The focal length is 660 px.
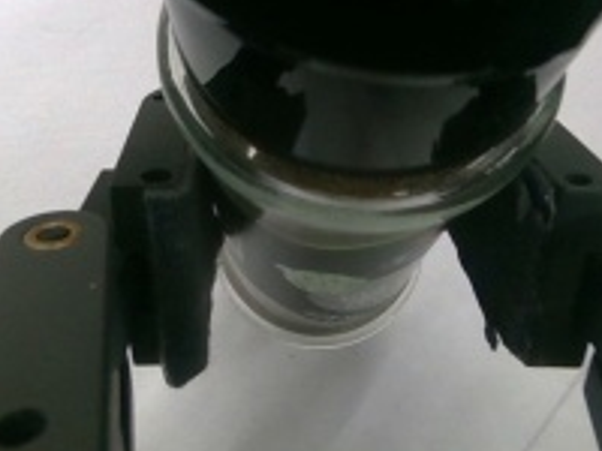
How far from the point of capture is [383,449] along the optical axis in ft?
0.479

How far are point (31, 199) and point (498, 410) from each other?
0.122 meters

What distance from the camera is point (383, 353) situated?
0.504 ft

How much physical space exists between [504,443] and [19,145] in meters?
0.138

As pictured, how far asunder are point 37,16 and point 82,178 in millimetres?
54

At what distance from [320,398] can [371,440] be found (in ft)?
0.047

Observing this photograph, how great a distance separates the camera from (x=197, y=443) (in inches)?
5.68

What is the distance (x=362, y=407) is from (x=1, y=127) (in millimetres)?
115

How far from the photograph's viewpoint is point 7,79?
0.174 m

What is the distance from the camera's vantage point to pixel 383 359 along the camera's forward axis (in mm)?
153

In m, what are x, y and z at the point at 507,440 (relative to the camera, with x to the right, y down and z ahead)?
(0.046, 0.048, 0.148)

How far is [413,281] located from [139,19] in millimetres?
105

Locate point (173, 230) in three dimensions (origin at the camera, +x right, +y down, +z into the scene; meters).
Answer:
(-0.015, 0.000, 0.075)

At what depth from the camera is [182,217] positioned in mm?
75

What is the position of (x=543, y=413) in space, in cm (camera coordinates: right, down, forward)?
(5.5, 4.3, 15.1)

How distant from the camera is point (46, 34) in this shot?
179mm

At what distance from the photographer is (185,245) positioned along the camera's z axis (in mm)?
76

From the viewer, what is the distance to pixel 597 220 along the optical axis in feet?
0.248
